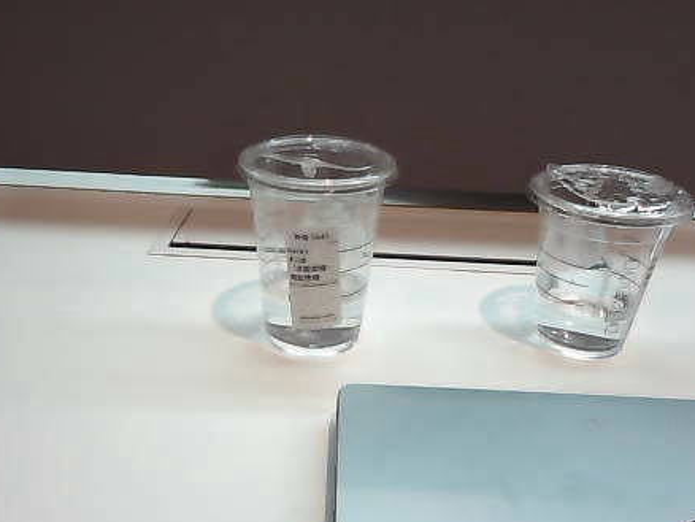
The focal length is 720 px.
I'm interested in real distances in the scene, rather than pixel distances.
I want to know how far point <570, 478> is from point <511, 83>.
0.423 metres
How far is point <395, 195> from where the picture was taken?
0.737 metres
What distance is there between point <45, 481> and point <460, 381>?
0.243 metres
Please estimate how far point <229, 362> lies from point <395, 195>.
0.339 metres
